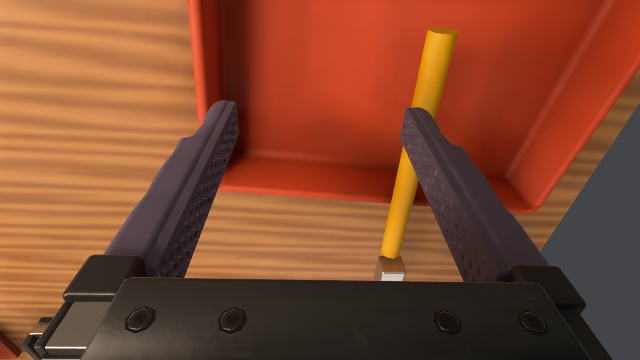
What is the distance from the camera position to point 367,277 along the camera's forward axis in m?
0.390

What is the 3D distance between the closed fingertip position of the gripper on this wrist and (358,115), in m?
0.096

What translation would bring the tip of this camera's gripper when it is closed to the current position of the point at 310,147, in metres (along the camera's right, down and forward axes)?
(-0.008, 0.003, 0.105)

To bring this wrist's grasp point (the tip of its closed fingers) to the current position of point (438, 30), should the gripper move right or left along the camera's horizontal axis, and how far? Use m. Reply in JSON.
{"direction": "right", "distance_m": 0.060}

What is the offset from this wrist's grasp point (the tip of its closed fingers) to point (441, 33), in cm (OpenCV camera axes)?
(6.0, -4.3, 0.1)

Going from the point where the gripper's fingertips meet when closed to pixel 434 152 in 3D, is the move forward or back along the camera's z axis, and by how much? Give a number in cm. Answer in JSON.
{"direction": "back", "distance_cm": 3.8}

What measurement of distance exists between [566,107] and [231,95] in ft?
0.792

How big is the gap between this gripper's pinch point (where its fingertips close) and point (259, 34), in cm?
9.2

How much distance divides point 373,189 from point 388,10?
4.85 inches

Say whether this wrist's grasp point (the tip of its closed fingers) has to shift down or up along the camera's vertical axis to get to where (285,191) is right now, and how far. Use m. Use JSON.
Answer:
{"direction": "down", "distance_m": 0.038}

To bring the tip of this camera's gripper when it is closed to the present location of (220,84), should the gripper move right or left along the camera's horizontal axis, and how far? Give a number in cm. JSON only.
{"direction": "left", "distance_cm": 6.9}

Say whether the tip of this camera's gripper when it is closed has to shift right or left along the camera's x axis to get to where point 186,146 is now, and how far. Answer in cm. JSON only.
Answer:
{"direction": "left", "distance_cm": 4.9}

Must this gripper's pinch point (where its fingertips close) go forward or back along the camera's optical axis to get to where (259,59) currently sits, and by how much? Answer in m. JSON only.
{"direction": "forward", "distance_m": 0.061}

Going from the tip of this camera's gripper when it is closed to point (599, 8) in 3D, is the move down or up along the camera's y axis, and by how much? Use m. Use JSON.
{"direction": "up", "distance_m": 0.081}

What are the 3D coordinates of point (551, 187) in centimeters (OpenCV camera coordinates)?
(17.4, 0.6, 25.1)

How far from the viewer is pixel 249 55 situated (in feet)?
0.737

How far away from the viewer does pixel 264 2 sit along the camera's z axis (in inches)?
8.11

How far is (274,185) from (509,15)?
0.193 m

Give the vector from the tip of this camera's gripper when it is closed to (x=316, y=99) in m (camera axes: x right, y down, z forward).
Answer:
(-0.003, -0.030, 0.080)

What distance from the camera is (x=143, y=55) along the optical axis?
228mm
